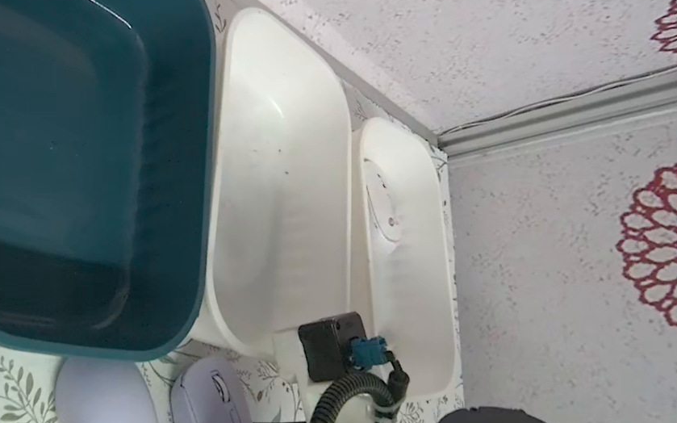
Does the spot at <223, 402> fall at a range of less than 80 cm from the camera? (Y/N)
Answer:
Y
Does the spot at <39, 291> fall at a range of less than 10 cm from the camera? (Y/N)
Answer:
N
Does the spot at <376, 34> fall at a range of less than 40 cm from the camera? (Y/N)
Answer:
N
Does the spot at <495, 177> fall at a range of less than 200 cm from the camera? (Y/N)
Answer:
Y
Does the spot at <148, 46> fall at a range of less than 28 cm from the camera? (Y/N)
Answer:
N
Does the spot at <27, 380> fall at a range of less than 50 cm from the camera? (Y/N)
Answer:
Y
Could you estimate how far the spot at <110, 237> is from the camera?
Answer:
The spot at <110, 237> is at a depth of 34.1 cm.
